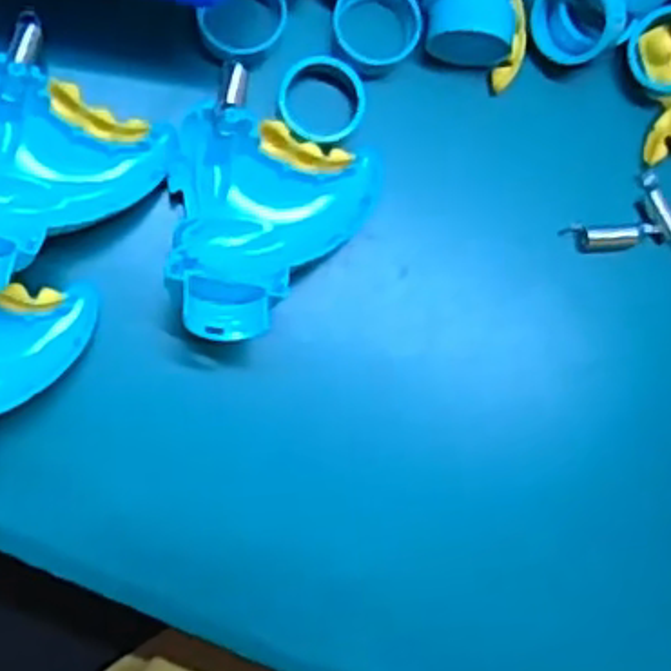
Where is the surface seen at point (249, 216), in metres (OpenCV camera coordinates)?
(-0.025, -0.034, 0.302)

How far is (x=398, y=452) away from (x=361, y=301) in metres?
0.05

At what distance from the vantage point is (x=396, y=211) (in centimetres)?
30.9

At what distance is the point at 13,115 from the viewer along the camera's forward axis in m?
0.29

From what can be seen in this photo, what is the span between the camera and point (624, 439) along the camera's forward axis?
1.045 feet

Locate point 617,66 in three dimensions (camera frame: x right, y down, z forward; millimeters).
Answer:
(86, -82, 322)

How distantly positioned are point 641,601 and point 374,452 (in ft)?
0.31

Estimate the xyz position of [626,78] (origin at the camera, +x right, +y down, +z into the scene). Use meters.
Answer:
(0.089, -0.078, 0.323)

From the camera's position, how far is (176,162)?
297 mm

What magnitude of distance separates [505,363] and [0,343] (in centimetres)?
14.6

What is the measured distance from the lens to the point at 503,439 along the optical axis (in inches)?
12.52

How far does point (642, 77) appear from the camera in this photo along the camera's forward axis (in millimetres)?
320

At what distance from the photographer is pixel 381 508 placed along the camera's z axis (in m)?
0.31

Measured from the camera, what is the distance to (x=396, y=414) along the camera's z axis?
31.4 cm

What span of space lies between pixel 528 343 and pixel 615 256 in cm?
3.8

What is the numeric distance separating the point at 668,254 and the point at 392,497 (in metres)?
0.11

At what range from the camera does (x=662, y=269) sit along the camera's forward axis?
0.32 metres
